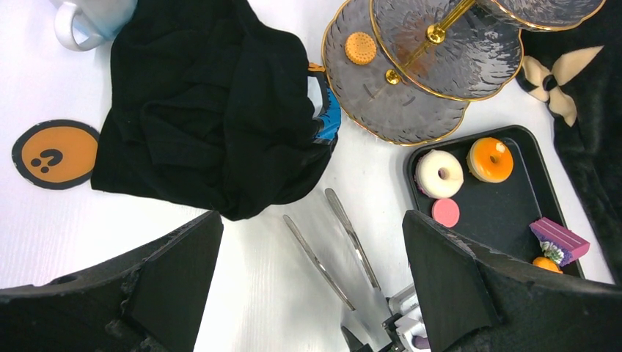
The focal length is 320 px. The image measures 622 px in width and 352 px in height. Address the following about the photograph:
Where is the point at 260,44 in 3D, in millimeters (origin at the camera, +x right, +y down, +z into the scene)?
(-64, -154, 365)

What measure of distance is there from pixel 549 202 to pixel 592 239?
117mm

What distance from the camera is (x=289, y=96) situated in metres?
0.340

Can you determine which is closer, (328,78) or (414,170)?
(328,78)

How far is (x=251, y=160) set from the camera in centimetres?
34.0

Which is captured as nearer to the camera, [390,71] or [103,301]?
[103,301]

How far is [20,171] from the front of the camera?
350 millimetres

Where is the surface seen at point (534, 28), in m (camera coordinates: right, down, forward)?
(0.166, -0.113, 0.239)

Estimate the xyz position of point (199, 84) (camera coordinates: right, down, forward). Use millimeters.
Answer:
(-135, -108, 367)

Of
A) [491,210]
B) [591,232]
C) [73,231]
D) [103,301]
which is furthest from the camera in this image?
[591,232]

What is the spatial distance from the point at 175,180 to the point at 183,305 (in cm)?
27.7

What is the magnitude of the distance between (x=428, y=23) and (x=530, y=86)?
284mm

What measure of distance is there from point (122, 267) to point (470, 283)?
93mm

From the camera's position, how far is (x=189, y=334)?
10.9 cm

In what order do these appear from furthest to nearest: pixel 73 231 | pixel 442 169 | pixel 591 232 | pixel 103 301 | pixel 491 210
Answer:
1. pixel 591 232
2. pixel 491 210
3. pixel 442 169
4. pixel 73 231
5. pixel 103 301

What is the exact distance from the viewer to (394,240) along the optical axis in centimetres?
44.3

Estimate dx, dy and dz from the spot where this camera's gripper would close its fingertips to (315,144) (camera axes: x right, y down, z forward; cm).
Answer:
(0.2, -5.7, 22.4)

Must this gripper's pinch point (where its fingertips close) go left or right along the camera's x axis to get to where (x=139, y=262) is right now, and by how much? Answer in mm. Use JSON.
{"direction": "left", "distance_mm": 46}

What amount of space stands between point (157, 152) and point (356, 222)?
0.262 m

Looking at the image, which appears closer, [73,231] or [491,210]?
[73,231]

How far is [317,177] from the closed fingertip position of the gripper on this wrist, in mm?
267

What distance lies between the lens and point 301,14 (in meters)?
0.468

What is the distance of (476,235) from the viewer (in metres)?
0.475

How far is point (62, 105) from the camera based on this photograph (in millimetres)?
371

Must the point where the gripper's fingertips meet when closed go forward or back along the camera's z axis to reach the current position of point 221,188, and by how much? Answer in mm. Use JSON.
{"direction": "forward", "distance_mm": 206}

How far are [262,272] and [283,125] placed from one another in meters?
0.186

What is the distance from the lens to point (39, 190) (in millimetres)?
351
